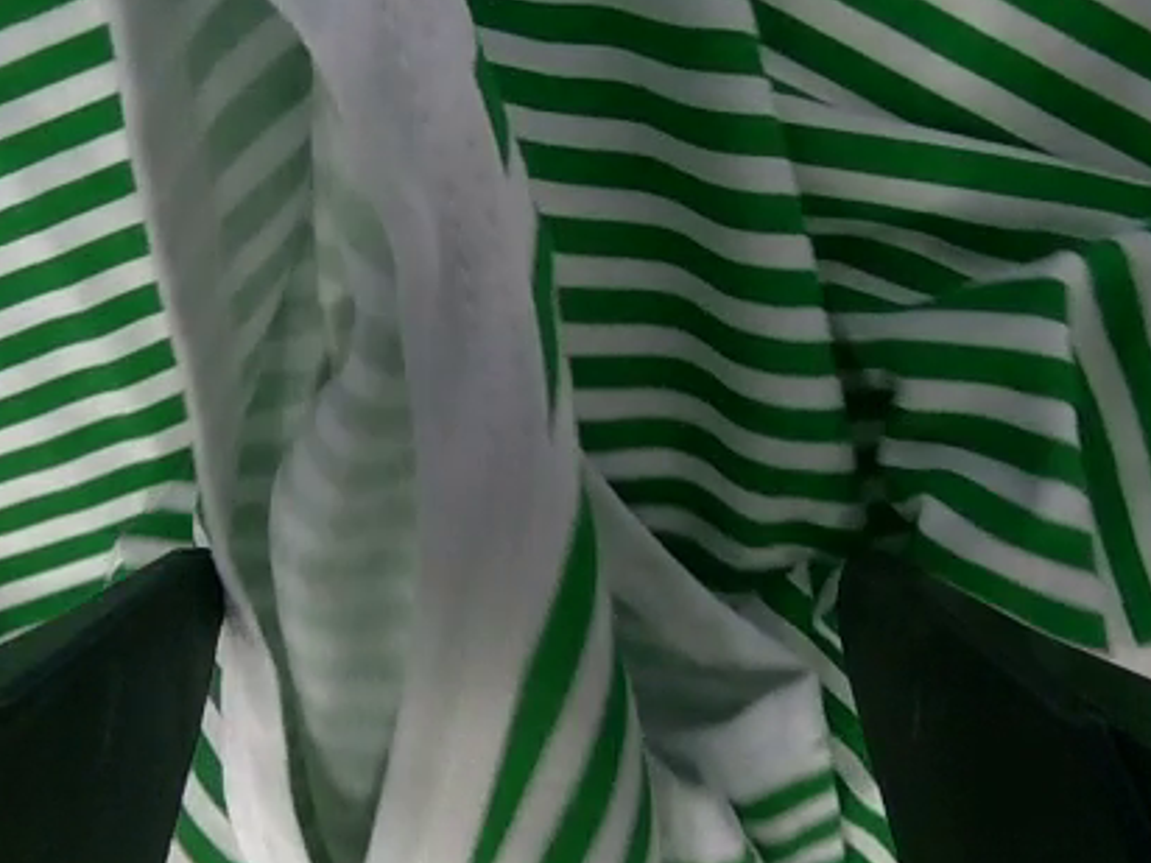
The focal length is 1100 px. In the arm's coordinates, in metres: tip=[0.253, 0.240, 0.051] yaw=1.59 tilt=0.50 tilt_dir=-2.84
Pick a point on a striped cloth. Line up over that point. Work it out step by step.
Striped cloth: pixel (954, 104)
Spot straight below the gripper: (526, 579)
Offset right in the picture ≈ 0.056 m
Offset up in the picture ≈ 0.059 m
Picture right, in the arm's axes = (cos(yaw), sin(yaw)) = (cos(1.59), sin(1.59)) = (-0.019, 1.000)
Picture up, in the arm's axes = (-sin(yaw), cos(yaw)) = (-1.000, -0.019)
Move = offset right × picture right + offset up × picture up = 0.056 × (-0.019, 1.000) + 0.059 × (-1.000, -0.019) = (-0.060, 0.055) m
Goal = tip + move = (0.253, 0.240) + (-0.060, 0.055) = (0.193, 0.295) m
Distance to move = √((-0.060)² + 0.055²) = 0.081 m
Lined up before moving (within 0.02 m)? 0.081 ≥ 0.02, so no
